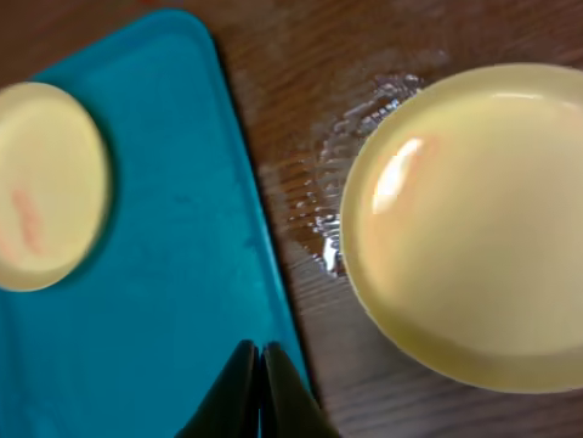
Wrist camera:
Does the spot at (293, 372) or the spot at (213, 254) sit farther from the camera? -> the spot at (213, 254)
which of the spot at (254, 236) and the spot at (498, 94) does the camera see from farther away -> the spot at (254, 236)
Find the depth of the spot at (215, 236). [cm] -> 30 cm
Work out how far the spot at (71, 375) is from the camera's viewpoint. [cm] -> 34 cm
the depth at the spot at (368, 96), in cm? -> 28 cm
